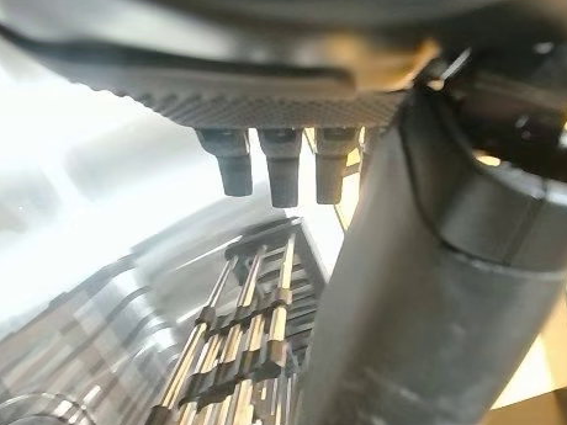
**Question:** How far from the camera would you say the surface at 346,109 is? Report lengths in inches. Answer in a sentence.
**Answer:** The camera is separated from the surface at 346,109 by 3.1 inches.

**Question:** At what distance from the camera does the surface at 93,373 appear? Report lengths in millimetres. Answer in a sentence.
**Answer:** Seen from the camera, the surface at 93,373 lies at a depth of 308 millimetres.

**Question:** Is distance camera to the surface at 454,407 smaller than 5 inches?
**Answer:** yes

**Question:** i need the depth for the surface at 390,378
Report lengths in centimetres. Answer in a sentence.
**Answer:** In this image, the depth of the surface at 390,378 is roughly 5.8 centimetres.

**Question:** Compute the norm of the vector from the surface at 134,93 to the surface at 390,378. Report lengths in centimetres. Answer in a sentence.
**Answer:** The surface at 134,93 and the surface at 390,378 are 6.6 centimetres apart.

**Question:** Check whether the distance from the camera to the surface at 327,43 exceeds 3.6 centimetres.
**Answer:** yes

